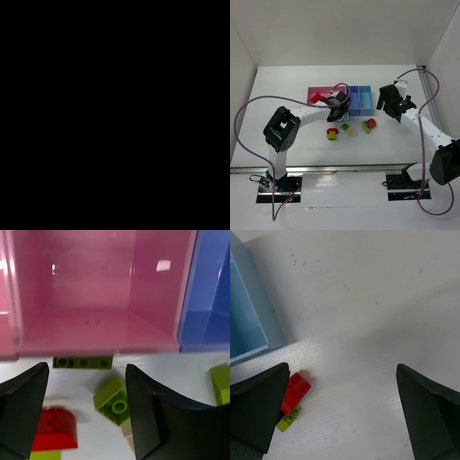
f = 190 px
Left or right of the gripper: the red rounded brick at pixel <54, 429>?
Left, as far as I can tell.
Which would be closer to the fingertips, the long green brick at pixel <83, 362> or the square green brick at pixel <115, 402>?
Looks like the long green brick.
